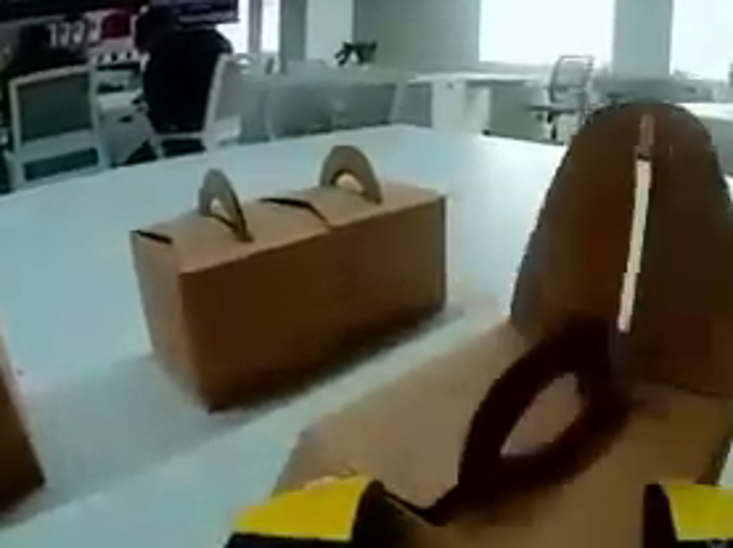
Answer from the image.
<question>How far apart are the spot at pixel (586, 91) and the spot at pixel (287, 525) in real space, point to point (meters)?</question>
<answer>4.97</answer>
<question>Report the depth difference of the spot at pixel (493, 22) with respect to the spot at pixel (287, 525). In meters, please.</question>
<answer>4.98</answer>
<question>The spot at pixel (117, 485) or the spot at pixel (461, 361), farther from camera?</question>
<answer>spot at pixel (117, 485)</answer>
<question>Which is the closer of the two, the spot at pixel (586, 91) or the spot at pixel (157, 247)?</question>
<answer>spot at pixel (157, 247)</answer>
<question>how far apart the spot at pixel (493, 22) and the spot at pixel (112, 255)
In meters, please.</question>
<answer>5.38</answer>
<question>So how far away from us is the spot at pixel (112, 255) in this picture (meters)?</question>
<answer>0.55</answer>
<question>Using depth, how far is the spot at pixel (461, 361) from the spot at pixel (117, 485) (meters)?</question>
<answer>0.19</answer>
